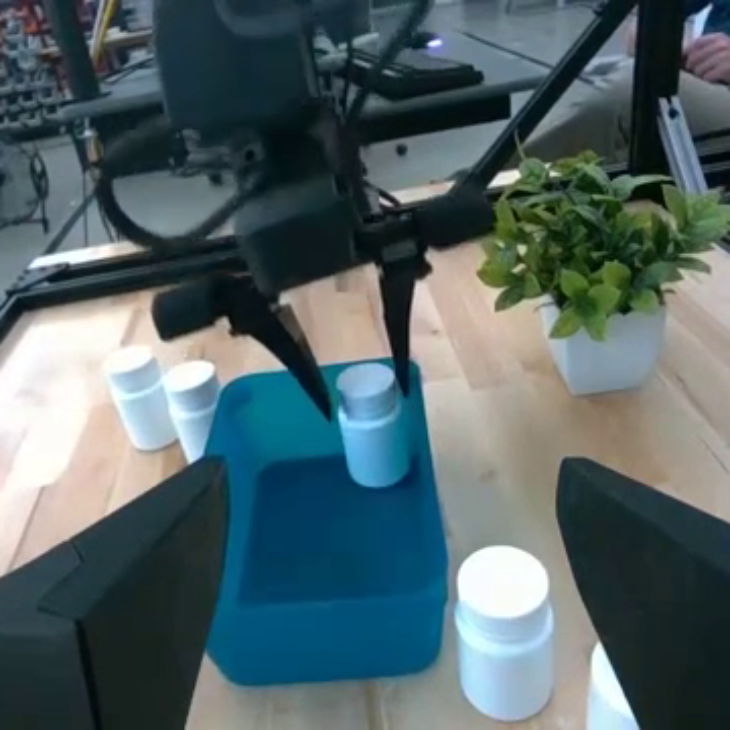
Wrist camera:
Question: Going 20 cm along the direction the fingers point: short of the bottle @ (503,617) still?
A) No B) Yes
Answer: A

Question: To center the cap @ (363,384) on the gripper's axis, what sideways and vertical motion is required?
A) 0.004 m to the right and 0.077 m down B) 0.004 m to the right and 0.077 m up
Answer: A

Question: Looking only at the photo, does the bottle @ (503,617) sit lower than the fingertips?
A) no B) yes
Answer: B

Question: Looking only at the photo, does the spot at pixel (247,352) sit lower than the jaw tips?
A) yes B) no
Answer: B

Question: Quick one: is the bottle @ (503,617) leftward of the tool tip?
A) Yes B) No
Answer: B

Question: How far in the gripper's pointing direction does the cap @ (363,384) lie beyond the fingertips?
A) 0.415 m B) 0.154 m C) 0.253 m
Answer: C

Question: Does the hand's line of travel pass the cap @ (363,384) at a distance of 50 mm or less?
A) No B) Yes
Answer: A

